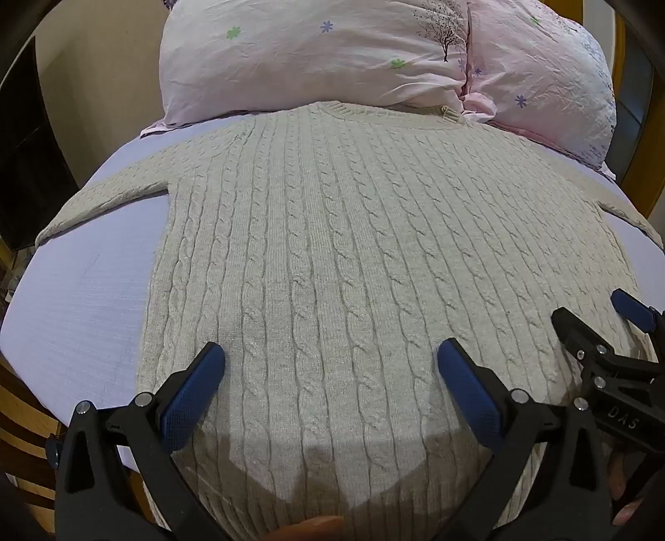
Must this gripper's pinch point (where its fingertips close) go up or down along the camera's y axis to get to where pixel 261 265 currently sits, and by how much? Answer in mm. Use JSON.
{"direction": "up", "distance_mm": 38}

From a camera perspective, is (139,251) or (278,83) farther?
(278,83)

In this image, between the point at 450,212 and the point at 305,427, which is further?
the point at 450,212

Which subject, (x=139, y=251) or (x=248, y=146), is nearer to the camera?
(x=139, y=251)

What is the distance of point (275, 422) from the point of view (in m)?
0.093

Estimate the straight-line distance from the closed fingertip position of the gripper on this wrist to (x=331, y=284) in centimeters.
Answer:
2.9

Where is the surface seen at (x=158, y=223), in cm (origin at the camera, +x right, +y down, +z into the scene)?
(-14.5, -4.1, 18.0)

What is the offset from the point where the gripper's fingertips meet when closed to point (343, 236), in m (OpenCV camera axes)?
(0.009, -0.056, 0.026)

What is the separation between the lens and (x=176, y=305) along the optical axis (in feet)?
0.412

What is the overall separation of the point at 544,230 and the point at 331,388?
21.6cm

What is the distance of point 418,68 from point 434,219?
0.294 meters

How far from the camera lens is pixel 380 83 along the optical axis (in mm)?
294

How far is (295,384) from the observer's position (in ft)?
0.339

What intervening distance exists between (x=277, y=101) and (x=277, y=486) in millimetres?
412

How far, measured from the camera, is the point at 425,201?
179mm

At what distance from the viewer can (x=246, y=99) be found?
11.94 inches

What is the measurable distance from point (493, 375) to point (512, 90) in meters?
0.481

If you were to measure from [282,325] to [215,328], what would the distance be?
35 mm

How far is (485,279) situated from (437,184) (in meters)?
0.099

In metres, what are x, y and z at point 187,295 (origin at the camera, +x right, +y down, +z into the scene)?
(-0.081, 0.013, 0.130)

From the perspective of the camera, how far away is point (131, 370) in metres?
0.105

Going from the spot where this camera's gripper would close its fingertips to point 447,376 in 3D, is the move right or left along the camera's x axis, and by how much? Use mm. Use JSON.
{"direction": "right", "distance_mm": 52}

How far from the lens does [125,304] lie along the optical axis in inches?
5.20

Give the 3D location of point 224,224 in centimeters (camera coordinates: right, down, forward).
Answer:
(-7.3, -3.3, 16.5)

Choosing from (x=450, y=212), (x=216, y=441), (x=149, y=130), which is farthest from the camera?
(x=149, y=130)

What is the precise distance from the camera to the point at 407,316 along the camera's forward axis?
12.3 centimetres

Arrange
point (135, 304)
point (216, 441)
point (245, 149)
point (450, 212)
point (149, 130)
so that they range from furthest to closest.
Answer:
point (149, 130)
point (245, 149)
point (450, 212)
point (135, 304)
point (216, 441)
